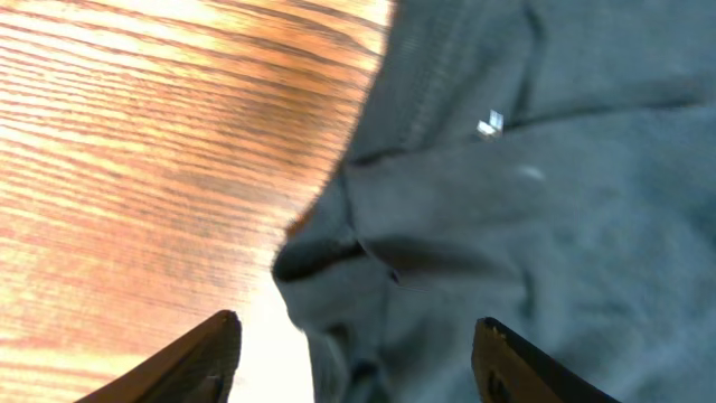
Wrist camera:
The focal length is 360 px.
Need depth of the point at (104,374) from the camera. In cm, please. 16.7 cm
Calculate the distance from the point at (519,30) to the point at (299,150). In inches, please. 3.4 in
